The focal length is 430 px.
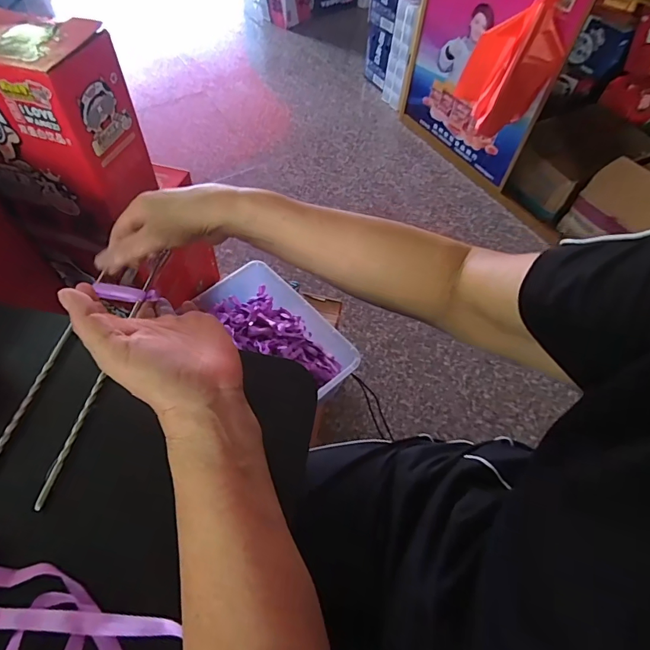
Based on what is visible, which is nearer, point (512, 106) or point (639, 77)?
point (512, 106)

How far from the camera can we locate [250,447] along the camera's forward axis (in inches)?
10.33

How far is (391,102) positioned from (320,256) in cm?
184.3

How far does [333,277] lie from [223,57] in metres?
2.417

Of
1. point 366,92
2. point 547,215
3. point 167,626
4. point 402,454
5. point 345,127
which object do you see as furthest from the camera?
point 366,92

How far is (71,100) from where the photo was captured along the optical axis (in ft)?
1.306

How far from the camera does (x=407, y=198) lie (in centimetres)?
159.8

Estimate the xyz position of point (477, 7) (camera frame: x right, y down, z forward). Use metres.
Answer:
(0.487, -1.030, 1.356)

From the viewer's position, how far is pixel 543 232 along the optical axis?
61.40 inches

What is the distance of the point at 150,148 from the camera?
67.57 inches

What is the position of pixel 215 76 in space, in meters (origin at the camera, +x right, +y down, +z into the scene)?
(-0.572, -1.291, 2.044)

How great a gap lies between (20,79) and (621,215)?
5.098 feet

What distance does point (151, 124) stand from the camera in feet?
6.062

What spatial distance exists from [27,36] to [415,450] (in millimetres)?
641

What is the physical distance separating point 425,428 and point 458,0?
1366 millimetres

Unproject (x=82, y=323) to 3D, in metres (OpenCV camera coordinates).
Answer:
(-0.148, -0.002, 0.244)

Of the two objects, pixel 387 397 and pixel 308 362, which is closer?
pixel 308 362

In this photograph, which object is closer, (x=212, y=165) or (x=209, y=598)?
(x=209, y=598)

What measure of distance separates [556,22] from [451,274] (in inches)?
47.39

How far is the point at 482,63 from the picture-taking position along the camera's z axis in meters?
1.273

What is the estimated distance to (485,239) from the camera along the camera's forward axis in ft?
4.989

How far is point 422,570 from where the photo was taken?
0.423 metres

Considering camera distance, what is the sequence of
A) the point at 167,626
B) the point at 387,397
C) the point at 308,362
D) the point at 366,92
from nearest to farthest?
the point at 167,626 → the point at 308,362 → the point at 387,397 → the point at 366,92
